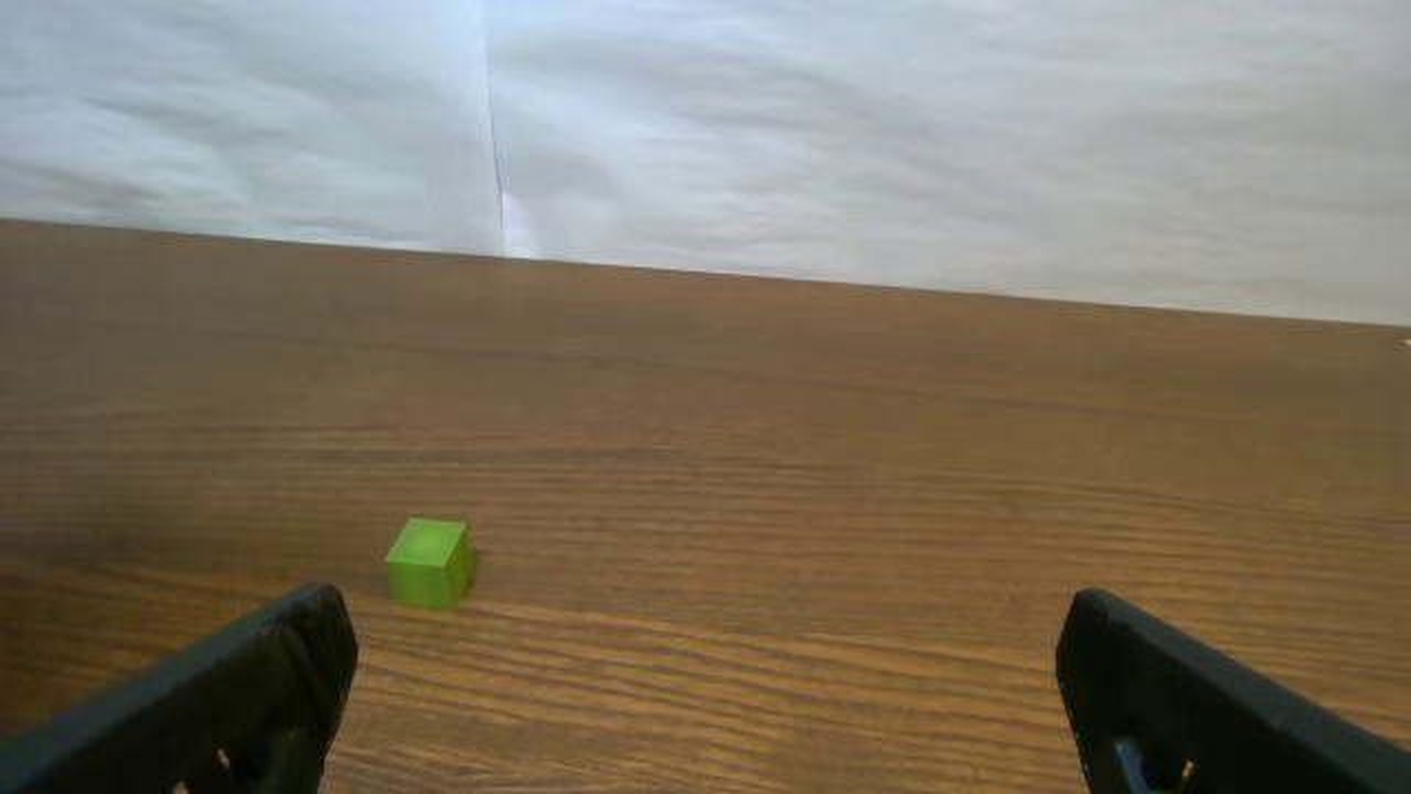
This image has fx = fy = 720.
[request] Before I do anything, I need to know how wide the green cube is. Reply in plain English.
[reply] In reality, the green cube is 3.7 centimeters wide.
[request] Estimate depth: the green cube. Reply in plain English.
[reply] The camera is separated from the green cube by 30.1 centimeters.
